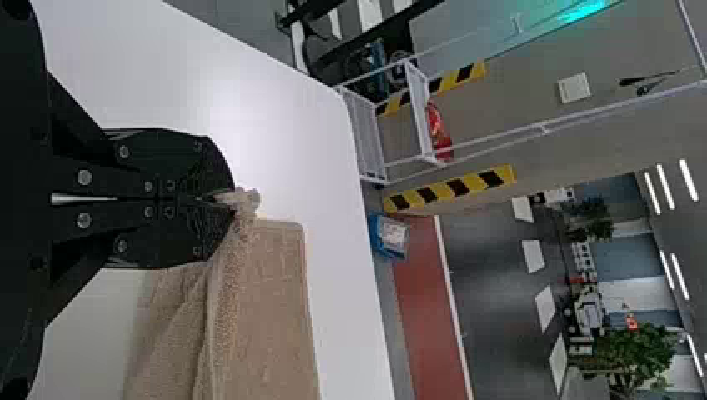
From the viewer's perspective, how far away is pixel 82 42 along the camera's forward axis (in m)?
0.29

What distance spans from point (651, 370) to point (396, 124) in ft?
25.62

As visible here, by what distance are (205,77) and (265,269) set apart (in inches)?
8.40

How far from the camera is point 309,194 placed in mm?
474

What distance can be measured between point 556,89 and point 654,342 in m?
8.05

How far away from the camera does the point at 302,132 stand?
1.607 feet

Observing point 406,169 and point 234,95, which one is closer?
point 234,95

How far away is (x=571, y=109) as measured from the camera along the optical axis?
68.80 inches

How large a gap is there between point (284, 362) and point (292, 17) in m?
1.86

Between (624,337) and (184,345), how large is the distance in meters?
9.39

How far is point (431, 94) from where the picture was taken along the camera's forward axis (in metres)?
2.18

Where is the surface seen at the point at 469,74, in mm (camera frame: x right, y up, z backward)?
(664, 715, -2067)

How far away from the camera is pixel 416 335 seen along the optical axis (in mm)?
2306

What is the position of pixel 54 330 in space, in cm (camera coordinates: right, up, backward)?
(-19.8, -8.8, -23.6)

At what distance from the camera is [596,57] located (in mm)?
1715

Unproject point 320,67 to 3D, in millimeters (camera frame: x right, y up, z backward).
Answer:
(-185, 744, -2048)

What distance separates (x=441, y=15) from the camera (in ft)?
7.42

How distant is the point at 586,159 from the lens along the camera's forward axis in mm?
1719

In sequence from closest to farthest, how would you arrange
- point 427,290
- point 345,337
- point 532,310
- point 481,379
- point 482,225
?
point 345,337 < point 427,290 < point 481,379 < point 482,225 < point 532,310

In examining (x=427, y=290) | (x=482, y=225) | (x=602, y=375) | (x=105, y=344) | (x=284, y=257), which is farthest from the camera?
(x=602, y=375)

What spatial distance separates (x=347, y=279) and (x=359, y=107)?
1854 millimetres

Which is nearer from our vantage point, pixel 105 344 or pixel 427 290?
pixel 105 344
